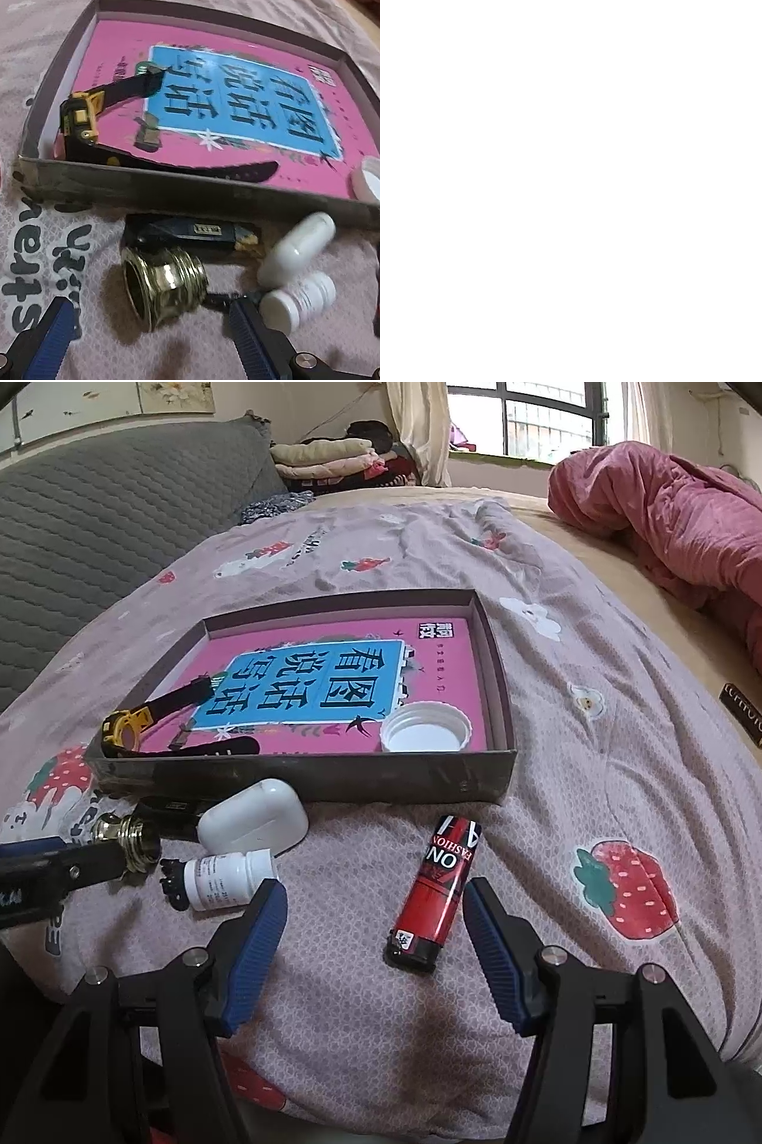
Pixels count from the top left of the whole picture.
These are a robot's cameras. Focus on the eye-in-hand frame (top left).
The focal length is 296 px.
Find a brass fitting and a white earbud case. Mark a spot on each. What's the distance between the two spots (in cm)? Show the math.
Brass fitting: pixel (165, 285), depth ≈ 13.0 cm
White earbud case: pixel (299, 249), depth ≈ 14.8 cm
Offset in the image plane ≈ 7.5 cm
Depth offset = 14.8 − 13.0 = 1.8 cm
Straight-line distance = √(offset in the image plane² + depth offset²) = √(7.5² + 1.8²) = 7.7 cm
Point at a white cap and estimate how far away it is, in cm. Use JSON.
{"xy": [378, 185], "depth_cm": 19.0}
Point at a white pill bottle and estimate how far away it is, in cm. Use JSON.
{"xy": [299, 302], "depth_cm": 14.1}
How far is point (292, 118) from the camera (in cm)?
22.2
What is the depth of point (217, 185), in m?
0.148
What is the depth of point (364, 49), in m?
0.337
